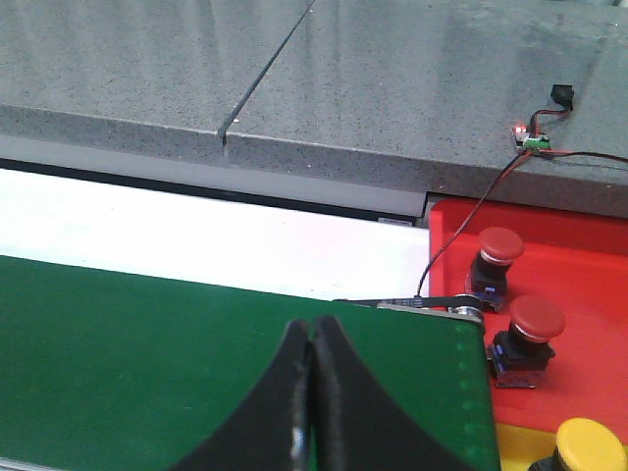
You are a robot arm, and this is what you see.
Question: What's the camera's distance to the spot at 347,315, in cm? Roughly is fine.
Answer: 36 centimetres

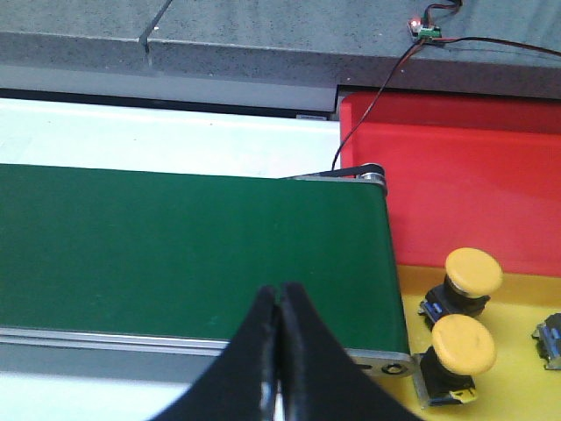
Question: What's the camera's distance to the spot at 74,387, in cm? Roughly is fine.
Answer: 32 centimetres

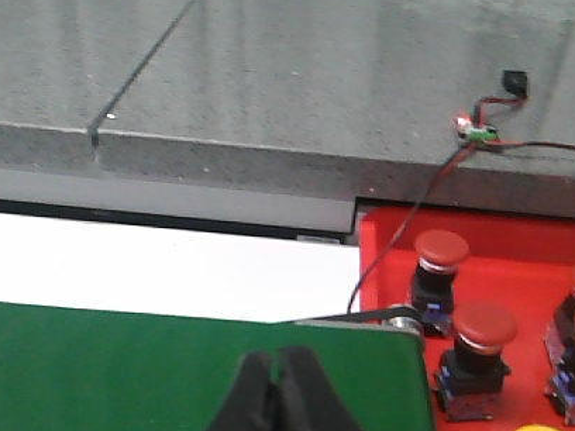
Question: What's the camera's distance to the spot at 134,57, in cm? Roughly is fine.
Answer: 70 centimetres

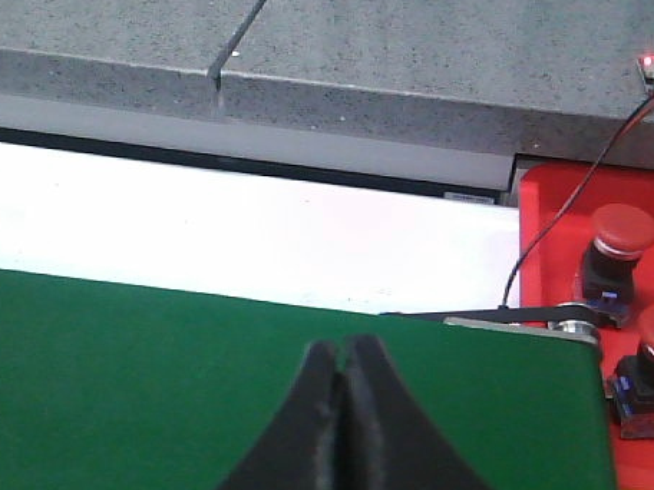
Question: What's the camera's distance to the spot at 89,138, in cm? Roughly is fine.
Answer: 59 centimetres

